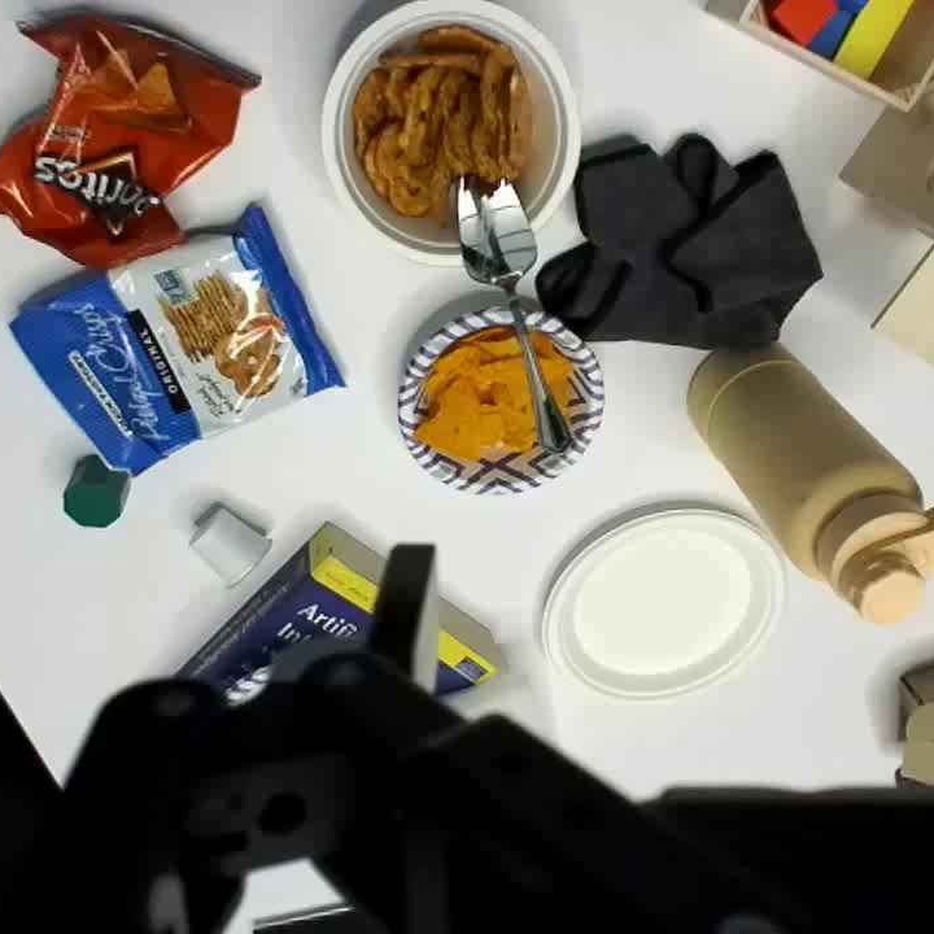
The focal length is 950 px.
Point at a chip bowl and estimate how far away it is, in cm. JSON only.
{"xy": [423, 238], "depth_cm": 60.8}
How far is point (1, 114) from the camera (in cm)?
57.5
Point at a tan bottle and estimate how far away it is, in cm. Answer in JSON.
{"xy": [826, 484], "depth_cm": 57.1}
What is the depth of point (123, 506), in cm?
72.2
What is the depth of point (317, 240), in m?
0.643
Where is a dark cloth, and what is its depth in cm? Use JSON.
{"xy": [693, 267], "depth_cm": 64.9}
